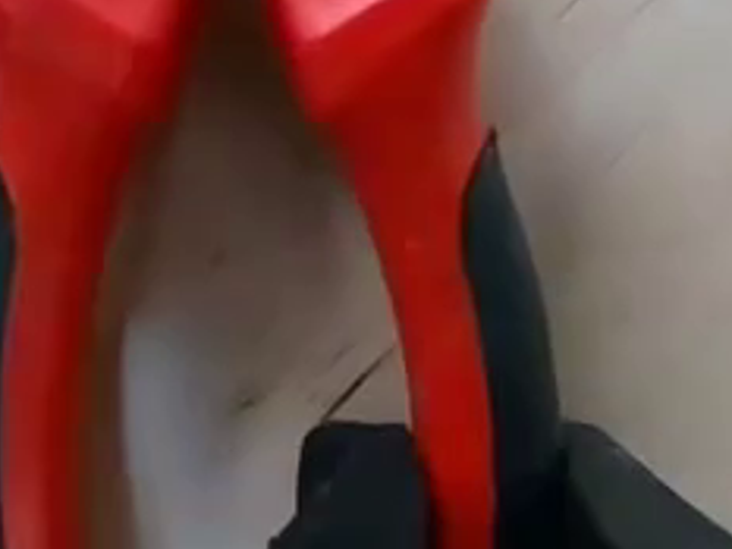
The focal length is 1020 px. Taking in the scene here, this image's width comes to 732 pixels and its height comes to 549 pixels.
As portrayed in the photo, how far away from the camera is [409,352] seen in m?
0.085

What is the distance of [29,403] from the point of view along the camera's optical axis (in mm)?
85

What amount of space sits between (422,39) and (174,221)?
31 mm

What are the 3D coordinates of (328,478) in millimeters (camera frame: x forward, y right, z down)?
(96, -4, 19)

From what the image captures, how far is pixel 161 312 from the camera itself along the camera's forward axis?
96 mm

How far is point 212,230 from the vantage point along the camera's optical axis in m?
0.094

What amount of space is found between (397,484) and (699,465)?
3.2cm

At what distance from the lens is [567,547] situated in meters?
0.088

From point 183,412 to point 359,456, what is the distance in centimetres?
1.7

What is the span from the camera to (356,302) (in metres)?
0.095

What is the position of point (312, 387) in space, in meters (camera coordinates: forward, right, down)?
(0.097, -0.005, 0.011)

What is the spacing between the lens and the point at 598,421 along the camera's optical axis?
3.84 inches

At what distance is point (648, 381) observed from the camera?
96 mm

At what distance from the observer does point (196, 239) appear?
94 mm

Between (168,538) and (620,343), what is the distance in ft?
0.158

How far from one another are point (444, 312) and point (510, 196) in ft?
0.039

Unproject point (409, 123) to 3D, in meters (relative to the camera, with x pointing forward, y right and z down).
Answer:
(0.078, 0.003, -0.011)

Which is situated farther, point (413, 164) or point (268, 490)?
point (268, 490)
